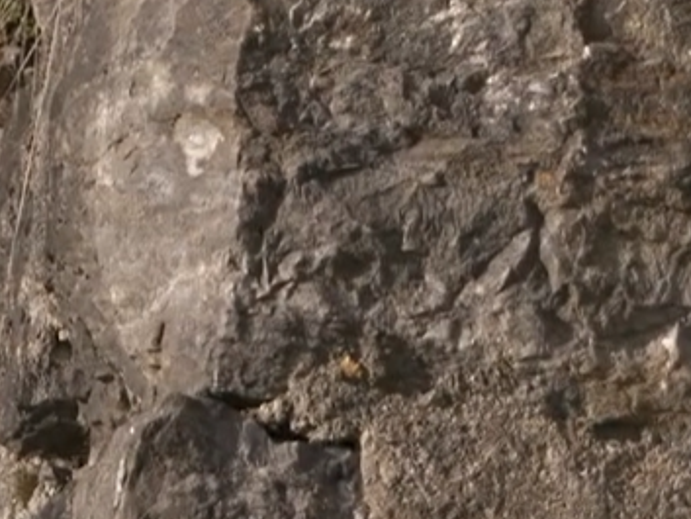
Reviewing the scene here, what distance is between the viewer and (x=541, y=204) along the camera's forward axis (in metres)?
2.80

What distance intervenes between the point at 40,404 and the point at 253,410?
1.10ft

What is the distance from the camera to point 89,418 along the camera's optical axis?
299cm

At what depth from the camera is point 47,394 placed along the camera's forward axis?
302 cm

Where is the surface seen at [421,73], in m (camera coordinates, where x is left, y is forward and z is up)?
(-0.08, 2.83, 0.19)

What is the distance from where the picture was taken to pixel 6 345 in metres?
3.14

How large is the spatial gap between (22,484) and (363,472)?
0.49 meters

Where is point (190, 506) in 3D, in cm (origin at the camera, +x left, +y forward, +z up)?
(15, 275, -24)

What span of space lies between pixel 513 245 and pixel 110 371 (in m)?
0.46

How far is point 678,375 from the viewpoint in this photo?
2.81m

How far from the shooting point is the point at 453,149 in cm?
281

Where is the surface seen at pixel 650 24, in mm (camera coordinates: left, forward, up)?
(-309, 2858, 238)

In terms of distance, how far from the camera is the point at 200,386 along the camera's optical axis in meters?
2.78

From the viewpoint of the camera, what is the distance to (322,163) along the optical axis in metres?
2.80

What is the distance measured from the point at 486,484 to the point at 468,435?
0.05 m

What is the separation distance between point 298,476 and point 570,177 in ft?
1.32

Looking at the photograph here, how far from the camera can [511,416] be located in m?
2.78

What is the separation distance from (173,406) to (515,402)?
34 centimetres
